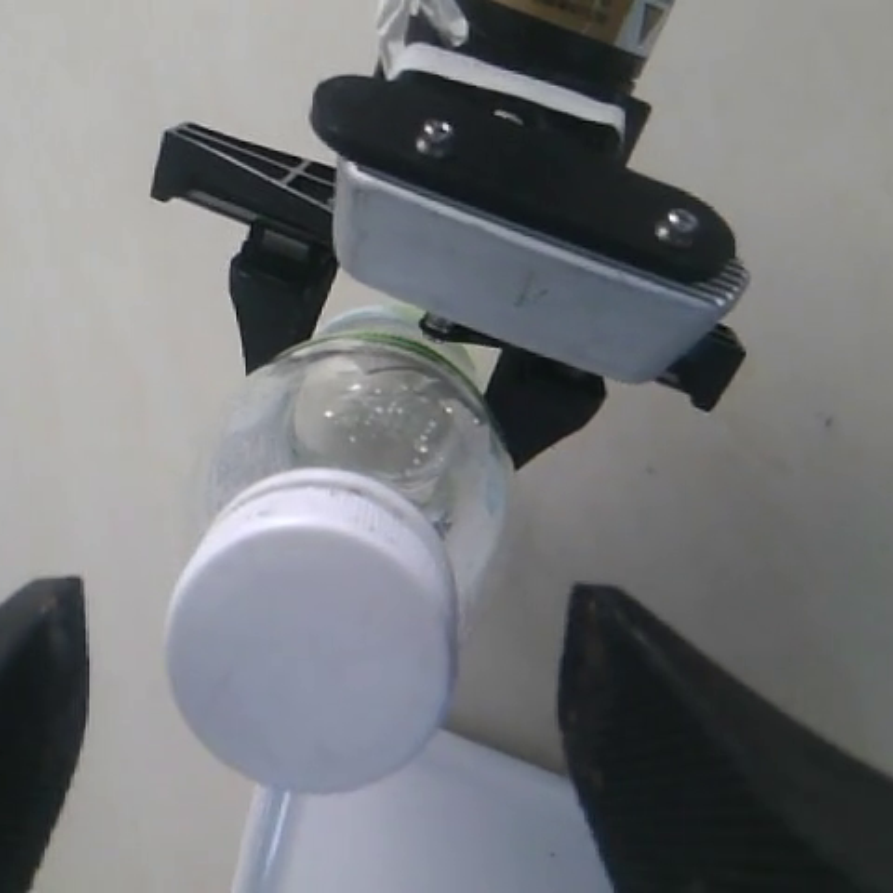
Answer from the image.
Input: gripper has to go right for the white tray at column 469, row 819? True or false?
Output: True.
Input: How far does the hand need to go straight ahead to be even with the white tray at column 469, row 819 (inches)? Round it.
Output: 6
